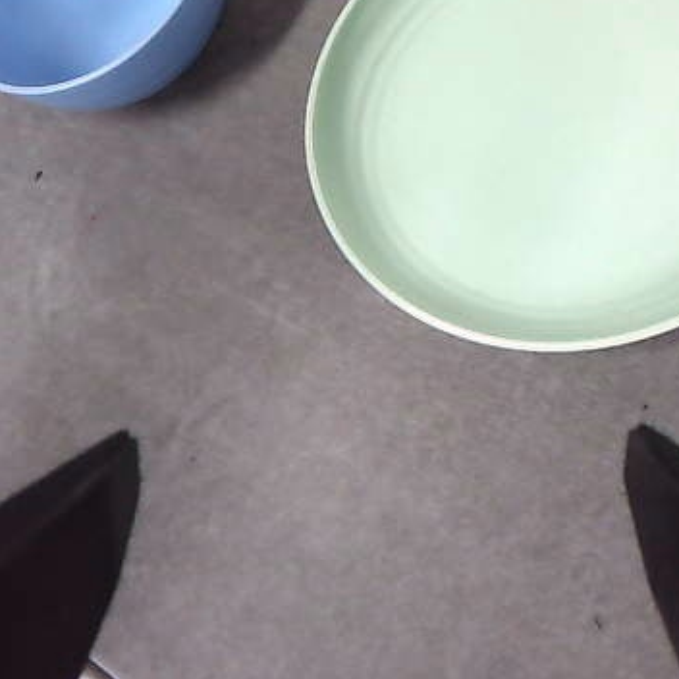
Q1. Cutting the print down the middle and keeping only the left piece, would you still have most of the green plate seen at [583, 105]?
A1. no

Q2. Someone facing the camera is told to glance toward the green plate seen at [583, 105]. With 12 o'clock straight ahead, should they glance nearer 3 o'clock or 9 o'clock?
A2. 9 o'clock

